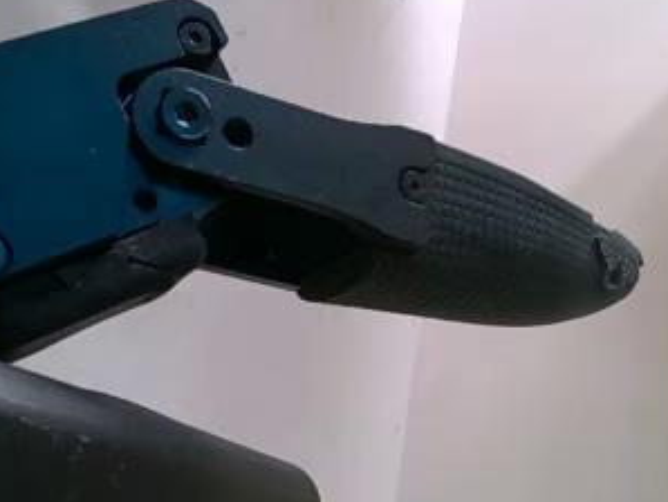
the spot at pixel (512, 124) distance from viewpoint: 0.970 metres
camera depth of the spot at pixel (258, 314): 0.453 metres
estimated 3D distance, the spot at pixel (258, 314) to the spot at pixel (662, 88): 0.648 metres
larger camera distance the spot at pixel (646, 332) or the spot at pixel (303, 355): The spot at pixel (646, 332)
